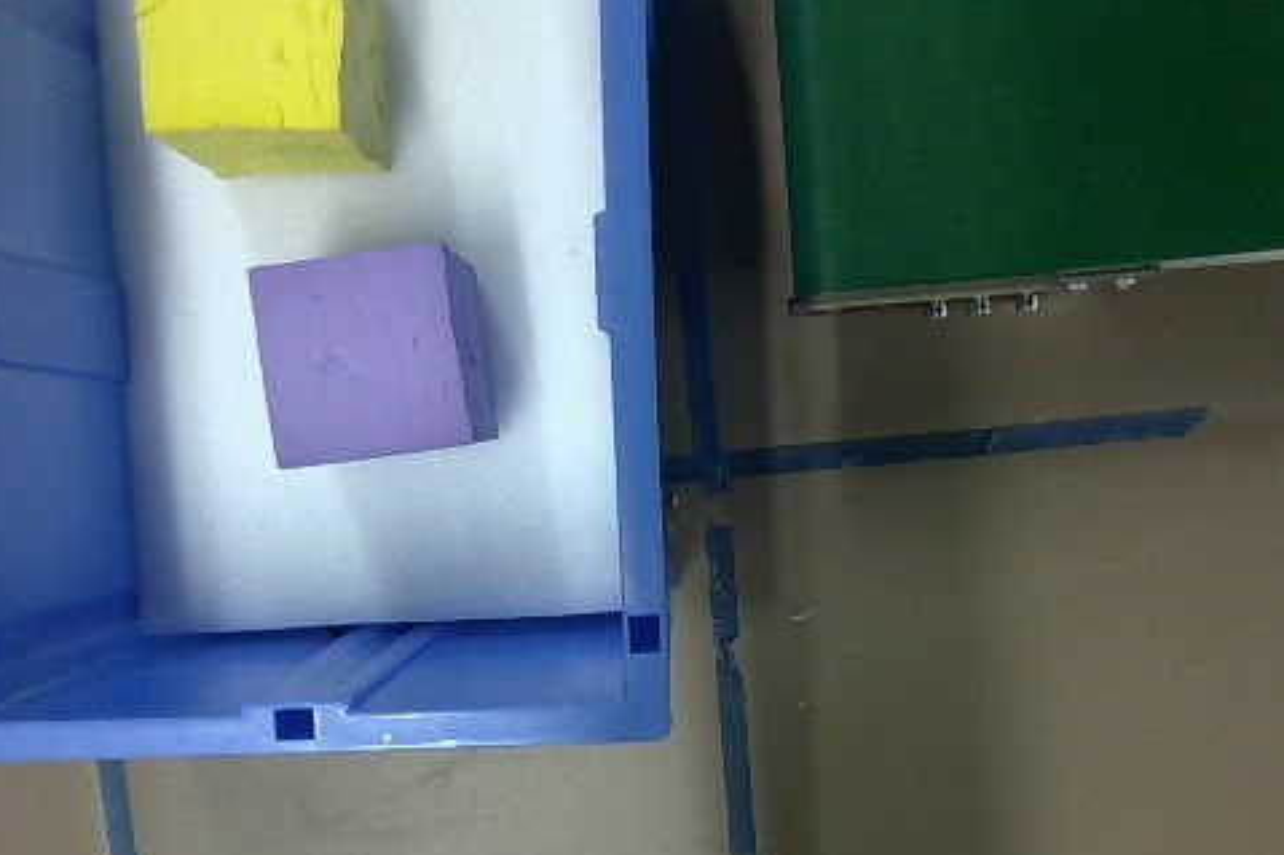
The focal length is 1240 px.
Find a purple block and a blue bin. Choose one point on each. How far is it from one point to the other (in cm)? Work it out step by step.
Purple block: at (368, 339), depth ≈ 36.8 cm
Blue bin: at (6, 312), depth ≈ 35.8 cm
Offset across the image ≈ 10.2 cm
Depth offset = 36.8 - 35.8 = 1.0 cm
Distance = sqrt(offset across the image^2 + depth offset^2) = sqrt(10.2^2 + 1.0^2) = 10.2 cm
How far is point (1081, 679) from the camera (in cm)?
47.2
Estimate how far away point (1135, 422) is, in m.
0.459
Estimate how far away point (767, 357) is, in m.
0.457
